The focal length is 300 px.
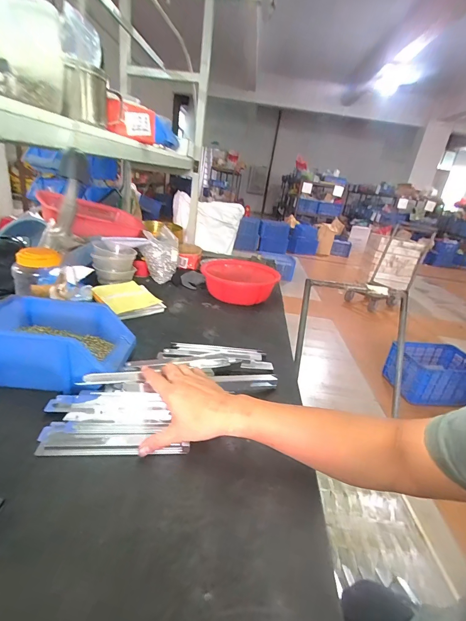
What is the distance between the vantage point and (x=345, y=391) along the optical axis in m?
1.800

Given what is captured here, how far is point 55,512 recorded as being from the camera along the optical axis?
0.357 meters

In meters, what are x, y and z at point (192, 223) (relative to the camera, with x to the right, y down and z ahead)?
(-0.200, -0.435, 1.518)

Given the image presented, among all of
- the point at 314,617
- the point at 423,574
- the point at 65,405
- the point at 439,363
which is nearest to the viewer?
the point at 314,617

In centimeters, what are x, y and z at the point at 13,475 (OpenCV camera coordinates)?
(-28.0, 21.0, 38.8)

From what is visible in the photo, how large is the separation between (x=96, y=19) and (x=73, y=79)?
695 mm

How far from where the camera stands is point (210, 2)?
0.956 meters

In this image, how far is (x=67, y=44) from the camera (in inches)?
25.88

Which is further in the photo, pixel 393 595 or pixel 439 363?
pixel 439 363

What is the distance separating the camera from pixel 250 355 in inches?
26.32

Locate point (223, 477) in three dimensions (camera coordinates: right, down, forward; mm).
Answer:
(-14, 235, 427)

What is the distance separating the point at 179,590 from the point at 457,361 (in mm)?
2155

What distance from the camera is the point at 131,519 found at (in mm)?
361

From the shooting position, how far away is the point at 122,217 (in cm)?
124.6

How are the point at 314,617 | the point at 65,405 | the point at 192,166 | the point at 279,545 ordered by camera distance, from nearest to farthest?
the point at 314,617
the point at 279,545
the point at 65,405
the point at 192,166

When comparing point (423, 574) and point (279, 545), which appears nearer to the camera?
point (279, 545)

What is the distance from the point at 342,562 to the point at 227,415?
769mm

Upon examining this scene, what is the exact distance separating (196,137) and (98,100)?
2.567ft

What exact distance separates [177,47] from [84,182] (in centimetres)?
60.3

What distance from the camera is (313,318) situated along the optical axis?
8.326 ft

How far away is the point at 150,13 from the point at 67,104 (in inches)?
28.83

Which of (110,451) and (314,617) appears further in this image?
(110,451)

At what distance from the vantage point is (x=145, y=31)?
108.0 centimetres
